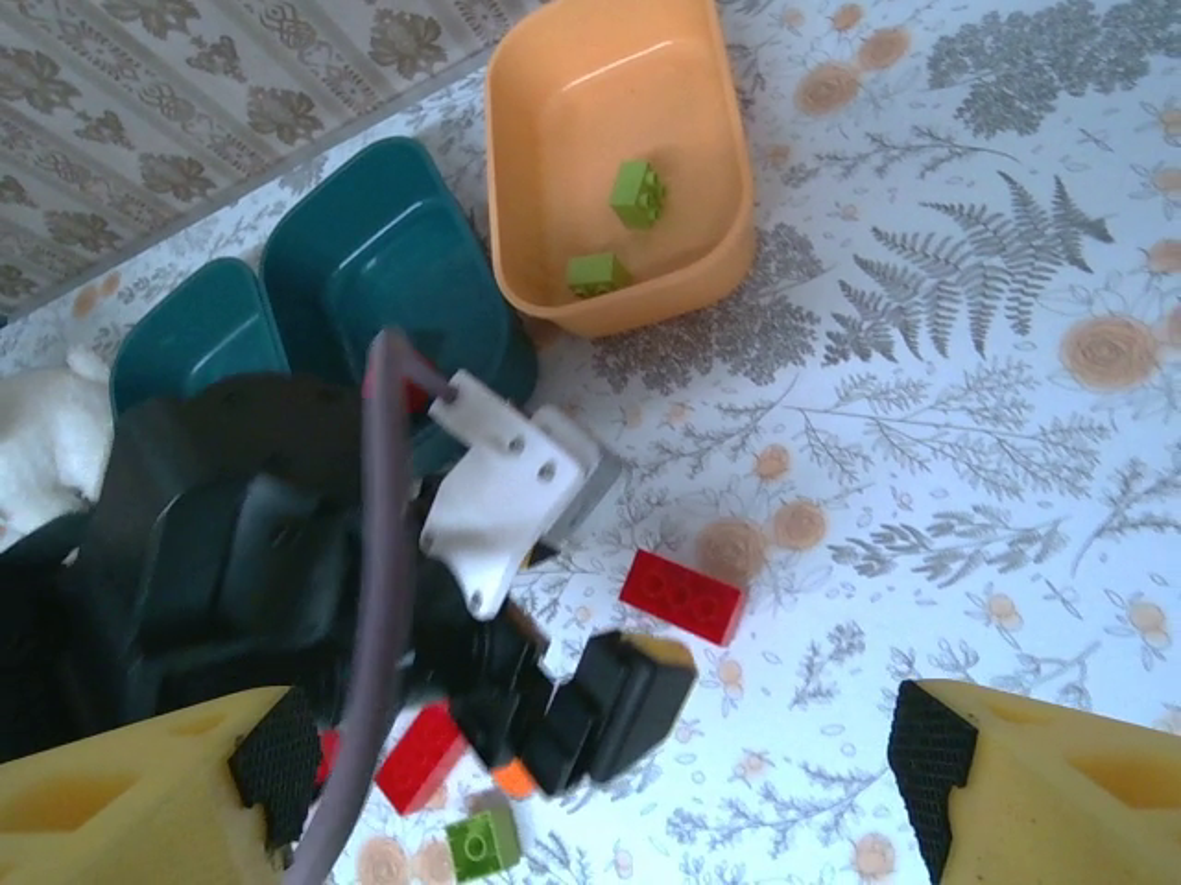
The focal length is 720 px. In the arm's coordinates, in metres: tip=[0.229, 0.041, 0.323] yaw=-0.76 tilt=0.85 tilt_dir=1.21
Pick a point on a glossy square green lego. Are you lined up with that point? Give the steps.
Glossy square green lego: pixel (637, 194)
Spot straight below the gripper: (852, 689)
Gap right in the image ≈ -0.089 m
Gap up in the image ≈ 0.300 m
Image right, in the arm's axes = (cos(yaw), sin(yaw)) = (cos(-0.76), sin(-0.76)) = (0.725, -0.689)
Image up, in the arm's axes = (-sin(yaw), cos(yaw)) = (0.689, 0.725)
Move = gap right * image right + gap up * image up = -0.089 * (0.725, -0.689) + 0.300 * (0.689, 0.725) = (0.142, 0.279) m
Target = tip + move = (0.229, 0.041) + (0.142, 0.279) = (0.371, 0.320) m
Length of the move = sqrt(0.142^2 + 0.279^2) = 0.313 m
Lined up (within 0.02 m)? 0.313 >= 0.02, so no
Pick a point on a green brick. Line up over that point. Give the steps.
Green brick: pixel (486, 847)
Spot straight below the gripper: (852, 689)
Gap right in the image ≈ -0.201 m
Gap up in the image ≈ -0.080 m
Image right, in the arm's axes = (cos(yaw), sin(yaw)) = (cos(-0.76), sin(-0.76)) = (0.725, -0.689)
Image up, in the arm's axes = (-sin(yaw), cos(yaw)) = (0.689, 0.725)
Move = gap right * image right + gap up * image up = -0.201 * (0.725, -0.689) + (-0.080) * (0.689, 0.725) = (-0.201, 0.080) m
Target = tip + move = (0.229, 0.041) + (-0.201, 0.080) = (0.028, 0.121) m
Length of the move = sqrt((-0.201)^2 + 0.080^2) = 0.216 m
Lined up before moving (within 0.02 m)? 0.216 >= 0.02, so no
